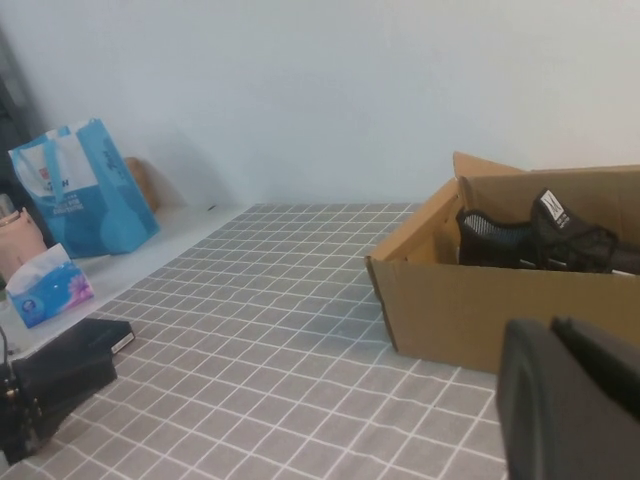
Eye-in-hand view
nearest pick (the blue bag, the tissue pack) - the tissue pack
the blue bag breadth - 230 millimeters
